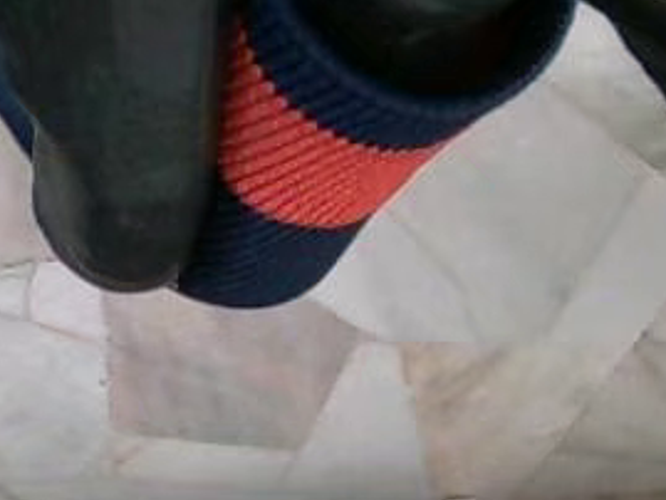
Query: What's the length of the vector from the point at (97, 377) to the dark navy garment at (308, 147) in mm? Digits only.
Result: 998
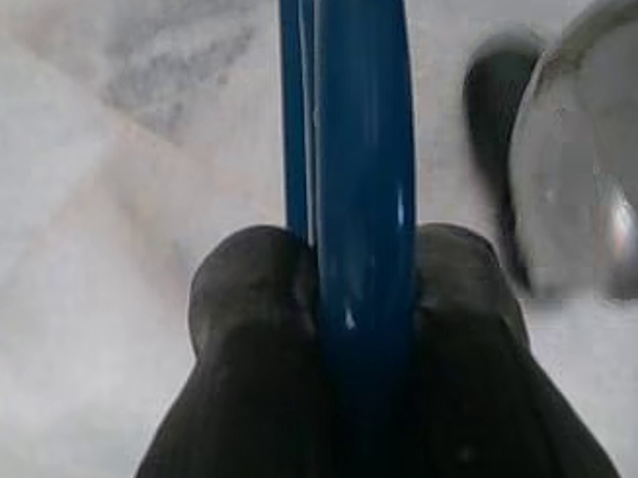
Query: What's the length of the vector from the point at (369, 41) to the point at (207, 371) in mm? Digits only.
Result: 33
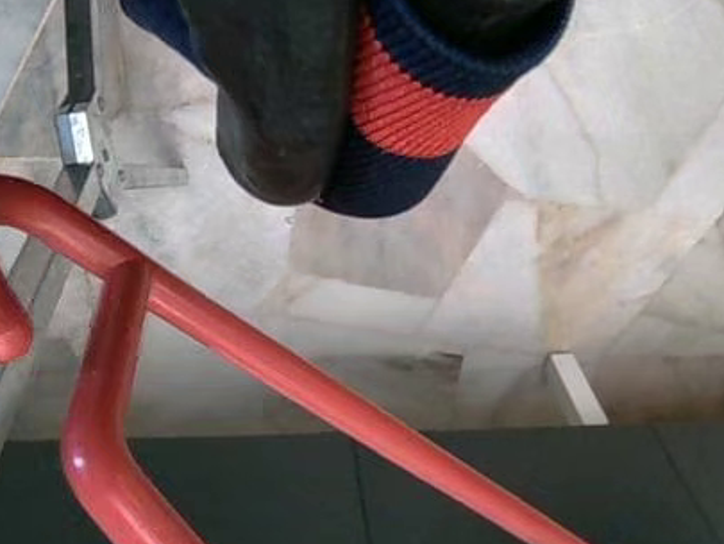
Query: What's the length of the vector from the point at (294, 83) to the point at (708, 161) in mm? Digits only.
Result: 978
